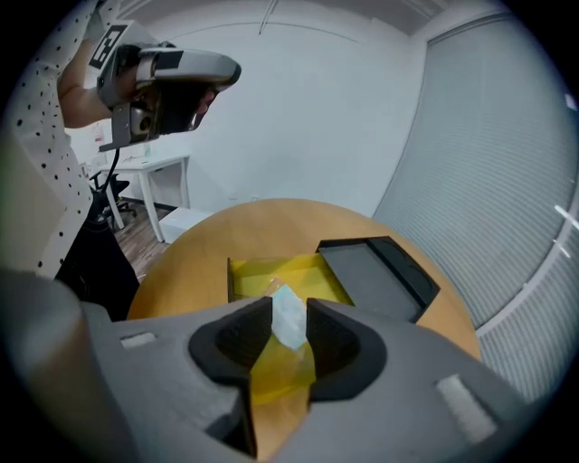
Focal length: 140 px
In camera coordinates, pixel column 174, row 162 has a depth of 85.6 cm.
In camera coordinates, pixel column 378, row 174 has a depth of 109.5 cm.
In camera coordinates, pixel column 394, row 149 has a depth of 93.2 cm.
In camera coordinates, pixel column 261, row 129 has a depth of 100.4 cm.
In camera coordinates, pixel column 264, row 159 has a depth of 113.1 cm.
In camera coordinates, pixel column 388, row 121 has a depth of 84.7 cm.
